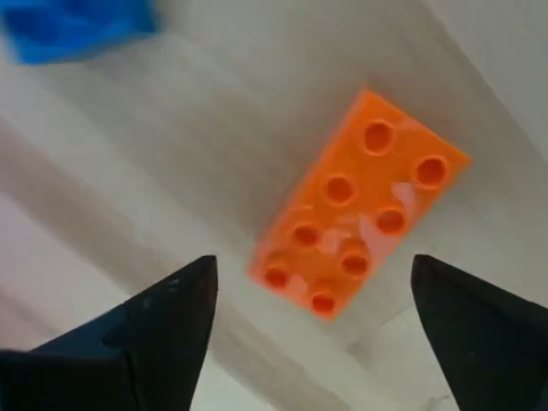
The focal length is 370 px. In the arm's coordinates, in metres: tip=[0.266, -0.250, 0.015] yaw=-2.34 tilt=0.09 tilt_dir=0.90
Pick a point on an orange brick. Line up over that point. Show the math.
Orange brick: at (360, 217)
Spot straight below the gripper: (322, 273)
Offset right in the picture ≈ 0.010 m
Offset up in the picture ≈ 0.018 m
Picture right, in the arm's axes = (cos(yaw), sin(yaw)) = (cos(-2.34), sin(-2.34)) = (-0.696, -0.718)
Picture up, in the arm's axes = (-sin(yaw), cos(yaw)) = (0.718, -0.696)
Move = offset right · picture right + offset up · picture up = 0.010 · (-0.696, -0.718) + 0.018 · (0.718, -0.696) = (0.006, -0.020) m
New position = tip + move = (0.266, -0.250) + (0.006, -0.020) = (0.272, -0.270) m
Distance to move = √(0.006² + (-0.020)²) = 0.021 m
Already lined up (within 0.02 m)? 0.021 ≥ 0.02, so no
